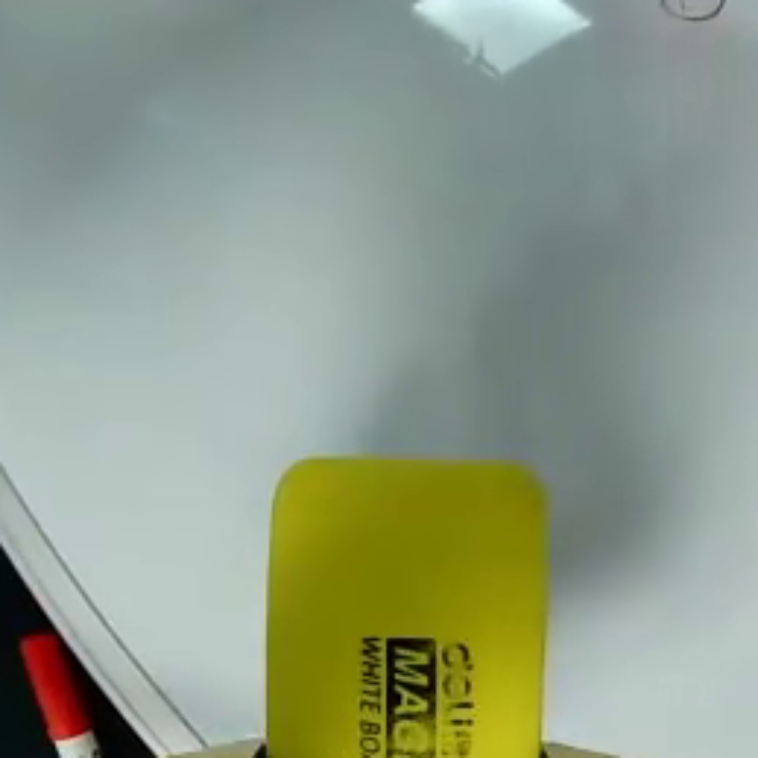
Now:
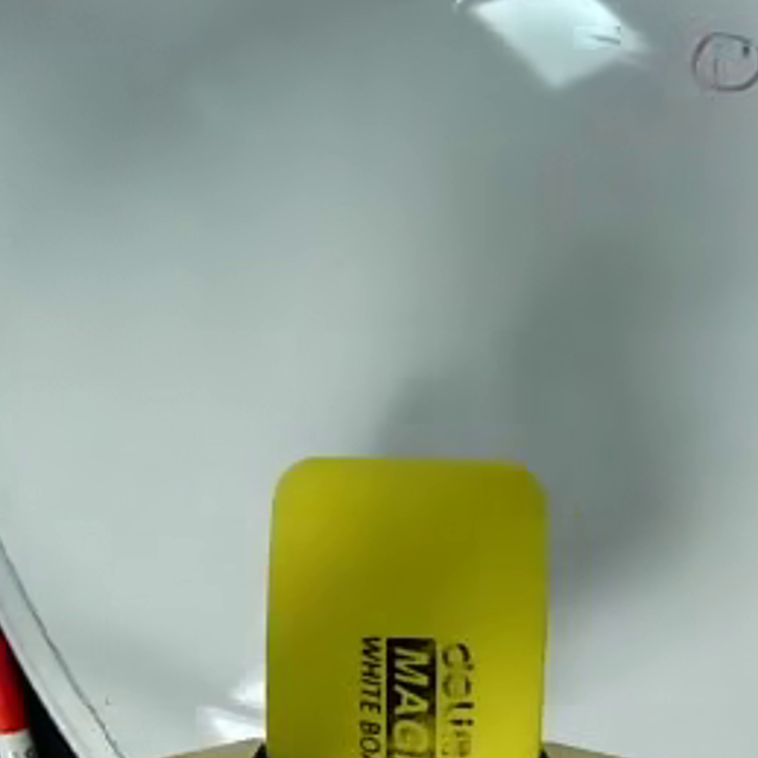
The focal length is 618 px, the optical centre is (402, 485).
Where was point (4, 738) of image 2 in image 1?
[67, 744]
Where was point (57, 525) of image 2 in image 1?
[103, 501]
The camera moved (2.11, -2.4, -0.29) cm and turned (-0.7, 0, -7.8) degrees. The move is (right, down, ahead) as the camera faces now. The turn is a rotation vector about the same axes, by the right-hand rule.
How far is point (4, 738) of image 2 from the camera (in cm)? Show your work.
Same point in image 1: (67, 744)
Lens distortion: too large to triangulate
Depth by eye ≈ 18.2 cm
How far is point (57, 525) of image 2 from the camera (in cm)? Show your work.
Same point in image 1: (103, 501)
Lens distortion: too large to triangulate
Depth by eye ≈ 18.8 cm
